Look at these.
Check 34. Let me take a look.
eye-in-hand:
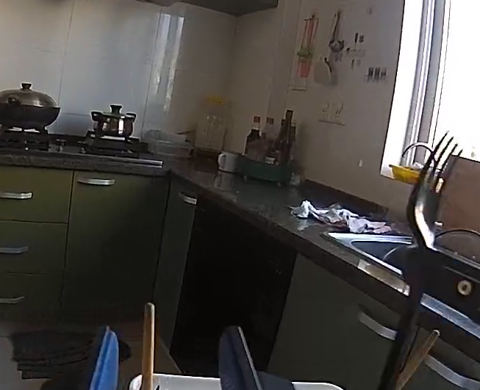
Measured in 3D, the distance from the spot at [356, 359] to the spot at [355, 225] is 0.45 m.
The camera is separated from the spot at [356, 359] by 0.87 m.
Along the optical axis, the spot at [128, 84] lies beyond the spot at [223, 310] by 0.86 m.
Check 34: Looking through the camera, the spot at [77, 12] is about 2.03 m away.
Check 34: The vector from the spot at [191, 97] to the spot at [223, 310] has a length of 1.39 m.
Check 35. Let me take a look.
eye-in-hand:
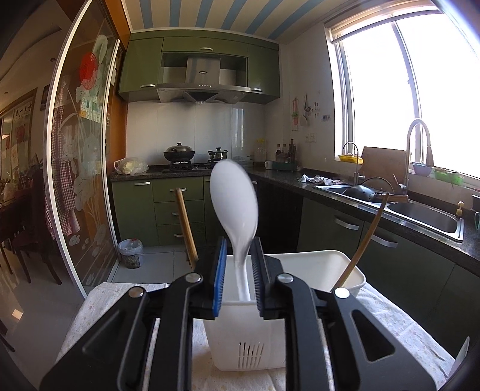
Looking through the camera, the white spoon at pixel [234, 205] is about 0.13 m away.
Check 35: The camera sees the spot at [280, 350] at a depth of 0.14 m.
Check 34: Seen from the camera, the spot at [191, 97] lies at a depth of 2.43 m.
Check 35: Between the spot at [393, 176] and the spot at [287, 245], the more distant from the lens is the spot at [287, 245].
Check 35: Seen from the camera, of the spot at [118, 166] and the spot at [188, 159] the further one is the spot at [188, 159].
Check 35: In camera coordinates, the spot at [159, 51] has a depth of 1.35 m.
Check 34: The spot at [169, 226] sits 1.83 m from the camera.
